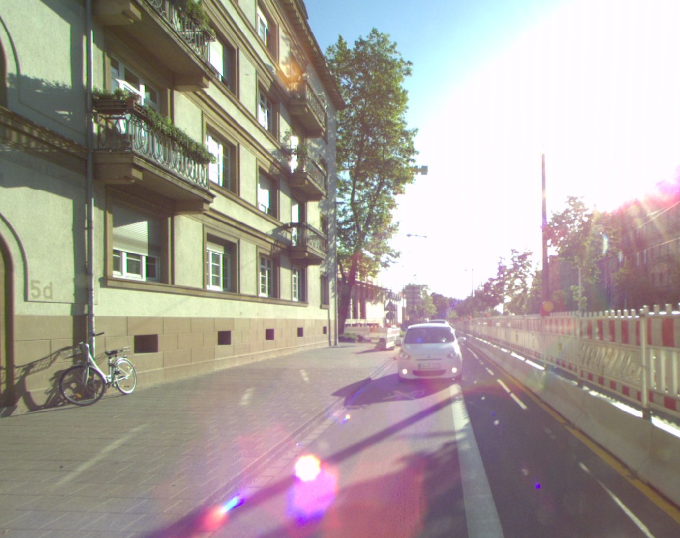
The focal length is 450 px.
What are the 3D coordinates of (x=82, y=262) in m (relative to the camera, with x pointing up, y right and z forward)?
(0.04, -4.57, 9.63)

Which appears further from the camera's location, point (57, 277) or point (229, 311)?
point (229, 311)

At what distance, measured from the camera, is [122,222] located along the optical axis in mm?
11107

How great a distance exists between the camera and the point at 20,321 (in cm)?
843

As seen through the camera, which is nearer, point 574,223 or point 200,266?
point 200,266

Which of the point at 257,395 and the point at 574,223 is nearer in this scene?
the point at 257,395

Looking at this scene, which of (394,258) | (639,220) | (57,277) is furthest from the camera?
(639,220)

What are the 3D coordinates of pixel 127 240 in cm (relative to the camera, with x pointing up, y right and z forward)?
(54, -445, 1126)

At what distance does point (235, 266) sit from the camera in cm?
1573

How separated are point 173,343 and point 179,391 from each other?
59.1 inches

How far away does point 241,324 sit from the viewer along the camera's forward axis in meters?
15.7

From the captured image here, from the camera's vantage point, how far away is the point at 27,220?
8722 mm

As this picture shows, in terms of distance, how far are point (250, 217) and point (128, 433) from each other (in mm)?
10557

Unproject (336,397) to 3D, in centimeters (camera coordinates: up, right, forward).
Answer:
(-279, 0, 966)

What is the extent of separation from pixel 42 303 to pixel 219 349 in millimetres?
6182

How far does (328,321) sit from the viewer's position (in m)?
25.9

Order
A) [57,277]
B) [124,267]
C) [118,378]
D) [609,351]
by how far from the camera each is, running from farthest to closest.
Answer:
[124,267] > [118,378] > [57,277] > [609,351]

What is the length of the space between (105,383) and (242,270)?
6.90 metres

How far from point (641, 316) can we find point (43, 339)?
5786 cm

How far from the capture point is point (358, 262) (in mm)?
34182

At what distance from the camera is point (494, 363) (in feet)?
48.2

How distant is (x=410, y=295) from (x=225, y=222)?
130ft

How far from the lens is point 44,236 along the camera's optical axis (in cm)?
900
